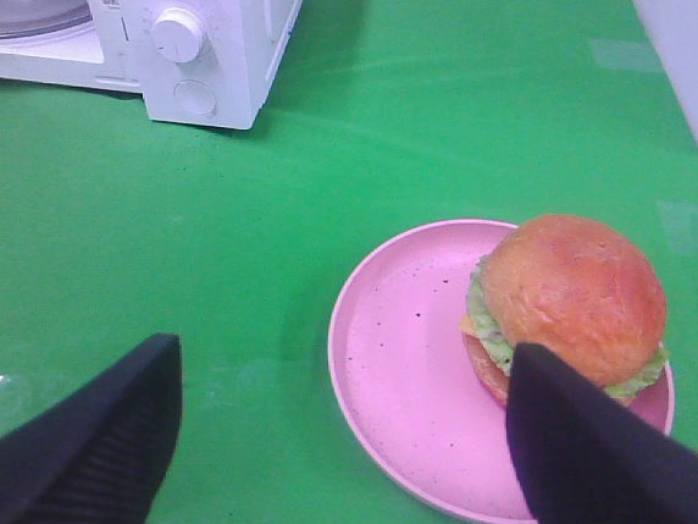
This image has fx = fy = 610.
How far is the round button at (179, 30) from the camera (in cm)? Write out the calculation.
Actual span ≈ 3.9 cm
Edges: (166, 58), (190, 11)
Span in the image = √((190 − 166)² + (58 − 11)²) = 53 px
Distance from the camera = focal length × actual span / span in the image = 610 × 3.9 / 53 = 44.9 cm
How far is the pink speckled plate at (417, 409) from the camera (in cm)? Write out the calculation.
Actual span ≈ 18.7 cm
Edges: (417, 228), (437, 507)
Span in the image = √((437 − 417)² + (507 − 228)²) = 280 px
Distance from the camera = focal length × actual span / span in the image = 610 × 18.7 / 280 = 40.7 cm
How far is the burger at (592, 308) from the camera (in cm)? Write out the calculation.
Actual span ≈ 10.6 cm
Edges: (466, 310), (665, 308)
Span in the image = √((665 − 466)² + (310 − 308)²) = 199 px
Distance from the camera = focal length × actual span / span in the image = 610 × 10.6 / 199 = 32.5 cm
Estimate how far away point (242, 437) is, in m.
0.372
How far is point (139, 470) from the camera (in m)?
0.096
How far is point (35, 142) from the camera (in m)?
0.531
